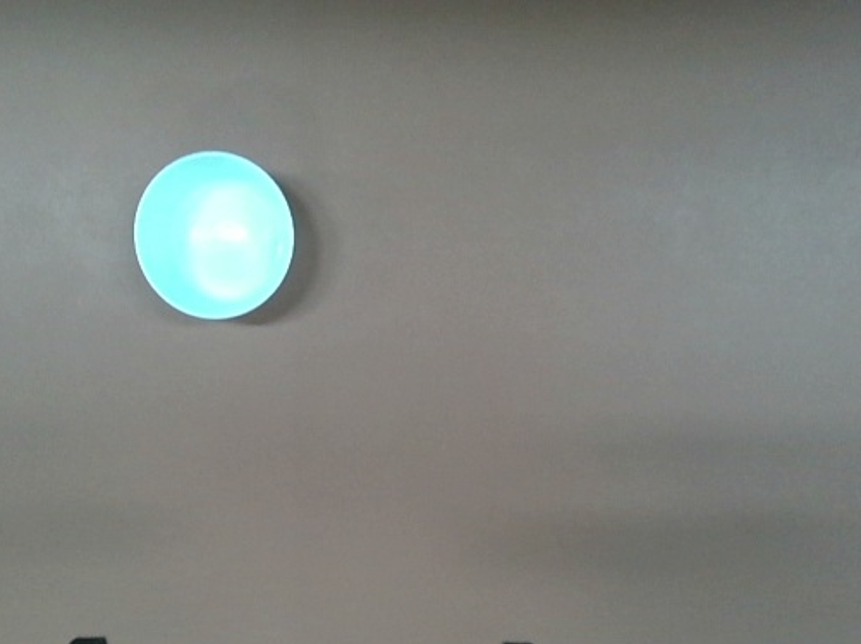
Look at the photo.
[request] will need to grip the light blue bowl, how wide is it
[reply] 4.7 inches
[request] Depth estimate for the light blue bowl, please.
[reply] 20.7 inches
